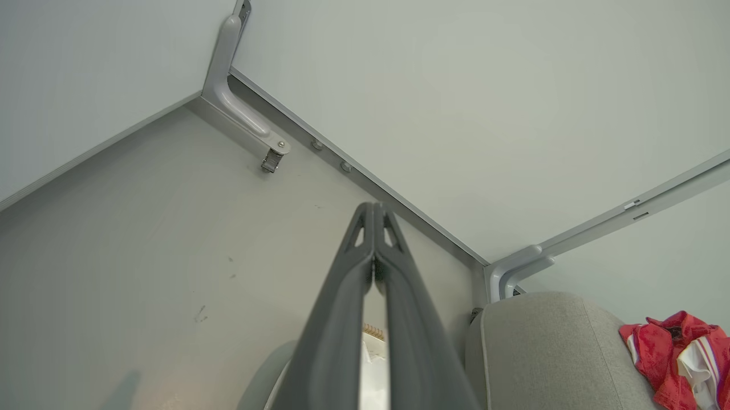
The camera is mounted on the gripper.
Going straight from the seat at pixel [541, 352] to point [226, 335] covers 21.4 inches.
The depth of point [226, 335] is 15.8 inches.
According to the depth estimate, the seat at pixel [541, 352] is 19.9 inches from the camera.
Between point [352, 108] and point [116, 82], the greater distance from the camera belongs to point [352, 108].
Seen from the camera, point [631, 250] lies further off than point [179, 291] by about 14.7 inches.
